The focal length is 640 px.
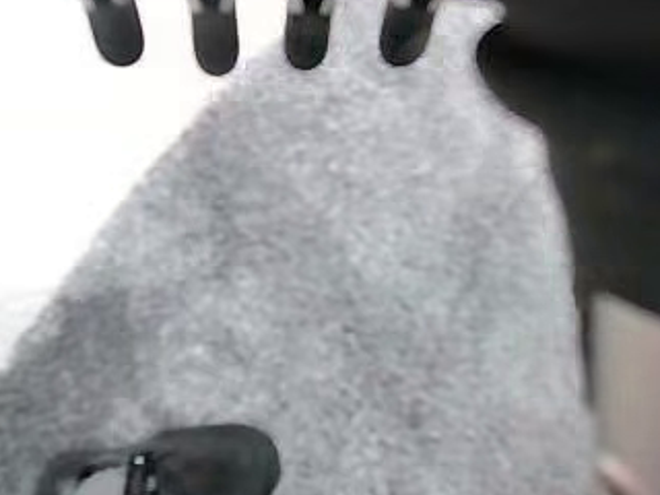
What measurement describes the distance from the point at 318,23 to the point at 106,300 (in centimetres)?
46.9

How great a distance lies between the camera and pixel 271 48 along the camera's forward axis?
2.237 feet

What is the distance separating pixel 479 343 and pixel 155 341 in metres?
0.307

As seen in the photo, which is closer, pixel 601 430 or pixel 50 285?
pixel 601 430

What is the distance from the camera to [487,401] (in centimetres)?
63.0

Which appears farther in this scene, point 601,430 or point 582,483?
point 582,483

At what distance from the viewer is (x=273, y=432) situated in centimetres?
57.9

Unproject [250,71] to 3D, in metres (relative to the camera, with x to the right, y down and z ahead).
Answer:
(-0.085, -0.188, 0.670)

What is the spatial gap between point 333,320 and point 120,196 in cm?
23.6

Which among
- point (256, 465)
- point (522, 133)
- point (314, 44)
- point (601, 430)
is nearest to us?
point (601, 430)

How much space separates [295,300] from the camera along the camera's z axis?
0.616 meters

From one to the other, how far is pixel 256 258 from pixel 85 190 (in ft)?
0.582

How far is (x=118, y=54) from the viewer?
0.166m

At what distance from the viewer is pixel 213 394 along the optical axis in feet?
1.887

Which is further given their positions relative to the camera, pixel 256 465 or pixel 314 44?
pixel 256 465

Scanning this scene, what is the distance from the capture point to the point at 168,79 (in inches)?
25.38

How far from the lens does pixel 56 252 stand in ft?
1.884

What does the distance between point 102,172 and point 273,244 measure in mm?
181

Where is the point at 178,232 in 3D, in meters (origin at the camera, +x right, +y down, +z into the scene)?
(-0.147, -0.014, 0.606)

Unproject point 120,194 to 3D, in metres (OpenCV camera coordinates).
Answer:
(-0.203, -0.050, 0.602)

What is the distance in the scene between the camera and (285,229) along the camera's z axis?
633 mm

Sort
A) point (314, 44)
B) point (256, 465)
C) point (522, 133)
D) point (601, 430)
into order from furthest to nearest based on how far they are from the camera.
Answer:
point (522, 133)
point (256, 465)
point (314, 44)
point (601, 430)

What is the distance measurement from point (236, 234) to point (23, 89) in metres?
0.258
